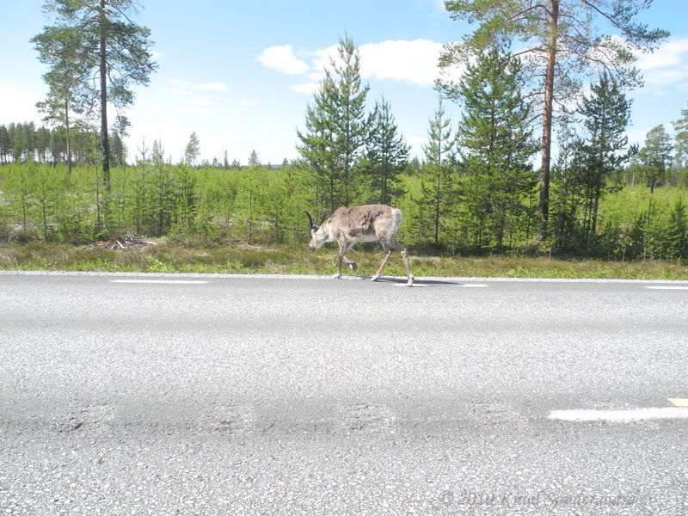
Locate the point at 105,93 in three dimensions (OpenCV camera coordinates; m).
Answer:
(-12.32, -8.51, 23.28)

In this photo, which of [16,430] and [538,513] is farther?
[16,430]

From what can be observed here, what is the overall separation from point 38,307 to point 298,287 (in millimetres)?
4381

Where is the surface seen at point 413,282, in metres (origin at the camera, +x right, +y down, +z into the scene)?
(1.53, 0.54, 9.95)

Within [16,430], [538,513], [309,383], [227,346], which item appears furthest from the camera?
[227,346]

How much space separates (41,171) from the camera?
952 inches

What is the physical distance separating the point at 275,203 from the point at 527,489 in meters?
20.4

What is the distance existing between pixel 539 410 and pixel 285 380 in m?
2.38

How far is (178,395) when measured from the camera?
4176 millimetres

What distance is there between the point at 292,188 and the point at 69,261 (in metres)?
12.4

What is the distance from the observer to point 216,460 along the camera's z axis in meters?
3.19

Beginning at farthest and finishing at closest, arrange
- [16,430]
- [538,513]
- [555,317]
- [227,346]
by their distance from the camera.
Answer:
[555,317], [227,346], [16,430], [538,513]

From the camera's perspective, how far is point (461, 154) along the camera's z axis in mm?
20344

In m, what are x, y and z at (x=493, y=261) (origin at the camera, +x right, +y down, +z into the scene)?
(5.85, 0.15, 17.67)

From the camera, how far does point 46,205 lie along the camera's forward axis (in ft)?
66.6

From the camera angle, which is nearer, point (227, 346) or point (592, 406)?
point (592, 406)

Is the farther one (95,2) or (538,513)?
(95,2)

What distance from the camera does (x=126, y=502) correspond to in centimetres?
275

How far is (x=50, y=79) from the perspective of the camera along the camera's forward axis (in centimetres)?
2286

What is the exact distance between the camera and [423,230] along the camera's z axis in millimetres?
22469

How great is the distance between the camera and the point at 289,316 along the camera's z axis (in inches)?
271

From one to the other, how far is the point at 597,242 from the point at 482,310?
1801cm

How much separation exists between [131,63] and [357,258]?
1691cm
